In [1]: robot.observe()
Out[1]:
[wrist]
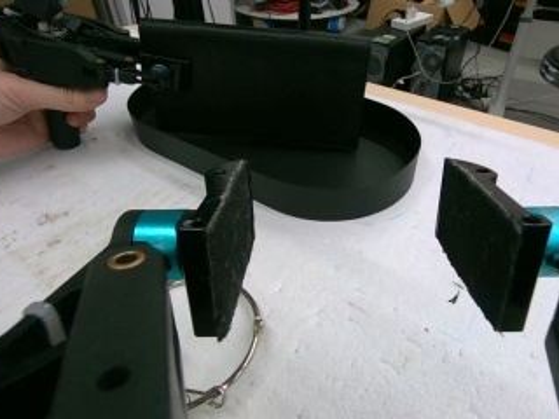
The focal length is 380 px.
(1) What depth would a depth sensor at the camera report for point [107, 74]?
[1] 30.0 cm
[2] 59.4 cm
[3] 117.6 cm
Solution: [1]
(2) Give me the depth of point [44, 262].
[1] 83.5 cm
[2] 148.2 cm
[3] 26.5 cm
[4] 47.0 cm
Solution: [3]
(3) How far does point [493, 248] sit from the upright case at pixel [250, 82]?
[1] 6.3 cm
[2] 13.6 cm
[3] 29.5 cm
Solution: [3]
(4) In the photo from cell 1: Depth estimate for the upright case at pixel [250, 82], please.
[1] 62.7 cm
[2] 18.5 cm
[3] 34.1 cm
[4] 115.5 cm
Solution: [3]
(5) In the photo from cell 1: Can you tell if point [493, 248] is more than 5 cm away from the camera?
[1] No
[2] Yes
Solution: [2]
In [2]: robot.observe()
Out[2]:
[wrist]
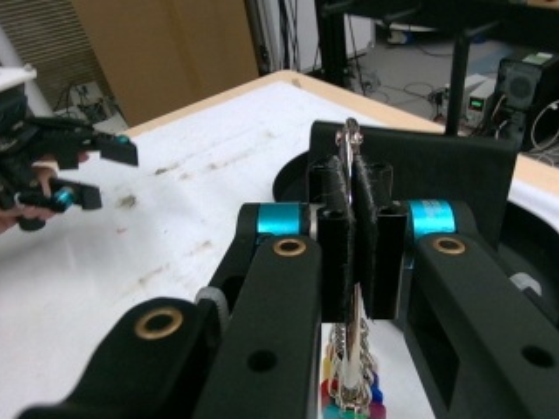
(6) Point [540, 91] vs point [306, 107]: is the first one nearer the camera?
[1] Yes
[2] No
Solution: [2]
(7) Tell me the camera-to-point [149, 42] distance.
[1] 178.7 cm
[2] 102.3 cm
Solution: [1]
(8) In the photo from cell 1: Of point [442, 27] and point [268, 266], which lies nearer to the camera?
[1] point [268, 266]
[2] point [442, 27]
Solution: [1]
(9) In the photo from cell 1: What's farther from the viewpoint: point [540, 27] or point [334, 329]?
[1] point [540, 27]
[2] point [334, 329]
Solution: [1]
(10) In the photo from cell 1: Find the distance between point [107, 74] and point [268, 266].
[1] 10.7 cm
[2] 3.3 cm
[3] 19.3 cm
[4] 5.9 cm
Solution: [3]
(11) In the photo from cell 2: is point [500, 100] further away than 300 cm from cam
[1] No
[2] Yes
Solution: [1]
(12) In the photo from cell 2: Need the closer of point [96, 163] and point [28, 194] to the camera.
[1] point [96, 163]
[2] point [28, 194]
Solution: [2]
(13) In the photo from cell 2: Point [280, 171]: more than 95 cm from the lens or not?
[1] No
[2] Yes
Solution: [1]
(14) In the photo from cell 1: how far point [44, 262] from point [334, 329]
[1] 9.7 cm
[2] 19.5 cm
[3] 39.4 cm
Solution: [2]
